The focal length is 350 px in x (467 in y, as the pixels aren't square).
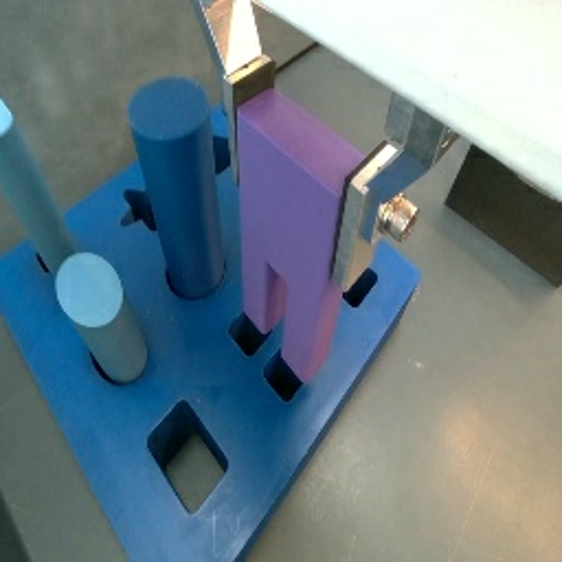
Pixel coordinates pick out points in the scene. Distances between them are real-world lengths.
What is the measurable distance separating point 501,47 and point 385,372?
0.780 ft

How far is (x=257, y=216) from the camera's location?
0.160 meters

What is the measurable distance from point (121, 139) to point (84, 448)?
243 millimetres

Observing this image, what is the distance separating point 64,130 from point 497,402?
417mm

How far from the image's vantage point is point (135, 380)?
21.4 centimetres

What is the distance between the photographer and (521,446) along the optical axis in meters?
0.256

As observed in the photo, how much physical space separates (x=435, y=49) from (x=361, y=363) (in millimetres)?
177

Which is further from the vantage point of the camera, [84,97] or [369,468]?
[84,97]

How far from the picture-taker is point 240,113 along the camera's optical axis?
0.140m

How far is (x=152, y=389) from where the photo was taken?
0.212 metres

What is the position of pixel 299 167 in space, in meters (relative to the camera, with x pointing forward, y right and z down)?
(0.125, 0.009, -0.032)

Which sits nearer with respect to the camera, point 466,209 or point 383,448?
point 383,448

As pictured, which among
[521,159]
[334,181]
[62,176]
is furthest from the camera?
[62,176]

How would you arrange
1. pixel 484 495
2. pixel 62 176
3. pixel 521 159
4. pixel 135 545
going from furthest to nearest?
pixel 62 176 → pixel 484 495 → pixel 135 545 → pixel 521 159

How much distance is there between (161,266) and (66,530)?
0.142 metres

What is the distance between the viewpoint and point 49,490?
0.228 meters

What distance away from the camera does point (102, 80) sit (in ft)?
1.097

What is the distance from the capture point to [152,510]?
0.182 meters

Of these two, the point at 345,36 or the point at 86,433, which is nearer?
the point at 345,36

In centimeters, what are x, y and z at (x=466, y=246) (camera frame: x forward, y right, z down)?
(34.2, 19.2, -2.7)

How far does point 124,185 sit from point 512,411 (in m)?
0.343

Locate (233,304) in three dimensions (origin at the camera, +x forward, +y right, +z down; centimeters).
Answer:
(24.2, -2.8, 1.1)

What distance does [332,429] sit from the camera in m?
0.256
